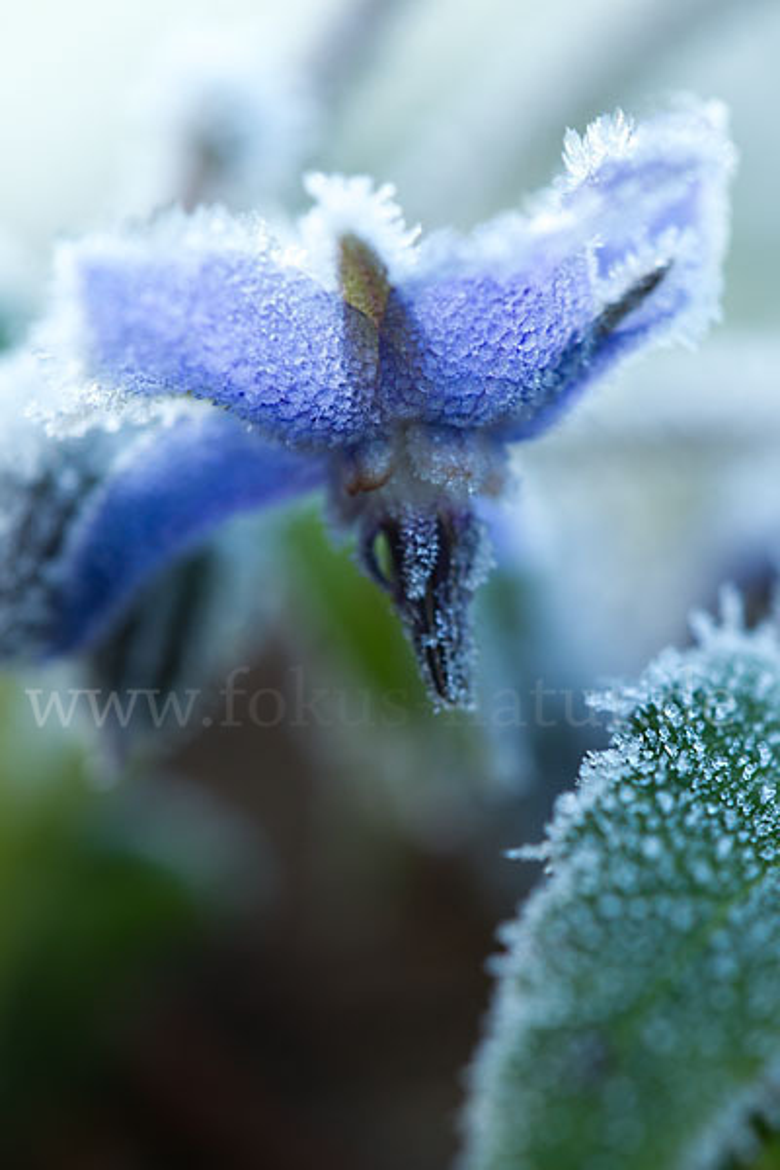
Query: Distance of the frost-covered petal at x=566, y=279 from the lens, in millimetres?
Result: 64 millimetres.
